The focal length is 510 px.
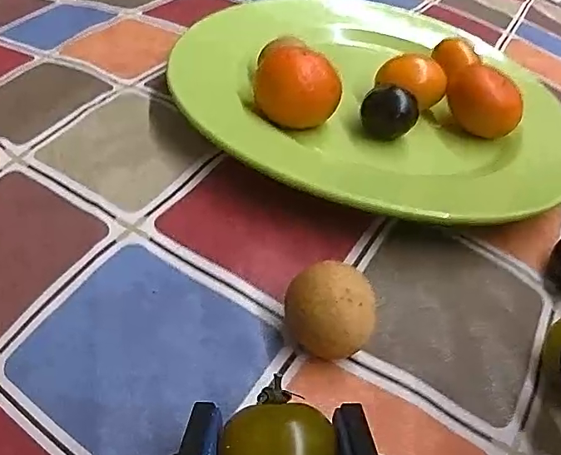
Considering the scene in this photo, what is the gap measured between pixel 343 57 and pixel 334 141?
0.09 meters

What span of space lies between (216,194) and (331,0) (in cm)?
20.1

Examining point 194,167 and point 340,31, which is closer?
point 194,167

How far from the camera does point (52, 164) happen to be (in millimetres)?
210

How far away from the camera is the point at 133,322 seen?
0.518ft

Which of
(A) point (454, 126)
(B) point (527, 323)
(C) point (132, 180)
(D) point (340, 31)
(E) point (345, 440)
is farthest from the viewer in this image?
(D) point (340, 31)

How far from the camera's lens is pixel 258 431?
103mm

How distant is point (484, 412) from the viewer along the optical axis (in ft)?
0.48

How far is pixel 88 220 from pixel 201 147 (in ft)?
0.21

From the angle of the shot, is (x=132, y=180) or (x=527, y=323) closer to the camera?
(x=527, y=323)

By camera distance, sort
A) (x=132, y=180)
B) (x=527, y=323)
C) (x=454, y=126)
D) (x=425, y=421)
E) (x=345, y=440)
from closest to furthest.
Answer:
(x=345, y=440), (x=425, y=421), (x=527, y=323), (x=132, y=180), (x=454, y=126)

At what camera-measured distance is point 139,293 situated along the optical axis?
0.544 ft

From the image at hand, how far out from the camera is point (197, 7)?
0.35 meters

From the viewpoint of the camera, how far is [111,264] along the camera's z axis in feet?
0.57

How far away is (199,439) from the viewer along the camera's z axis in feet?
0.33

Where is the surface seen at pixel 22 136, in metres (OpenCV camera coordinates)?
(-0.124, -0.047, 0.224)

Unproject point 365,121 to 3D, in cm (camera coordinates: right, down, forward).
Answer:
(3.9, -4.9, 23.1)

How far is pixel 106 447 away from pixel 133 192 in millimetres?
106

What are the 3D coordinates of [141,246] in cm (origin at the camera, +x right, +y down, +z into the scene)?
(-5.0, 0.6, 18.1)

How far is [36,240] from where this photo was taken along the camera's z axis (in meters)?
0.18

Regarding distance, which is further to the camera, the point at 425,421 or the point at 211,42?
the point at 211,42

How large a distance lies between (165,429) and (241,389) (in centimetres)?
2.6

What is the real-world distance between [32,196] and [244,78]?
0.12 meters
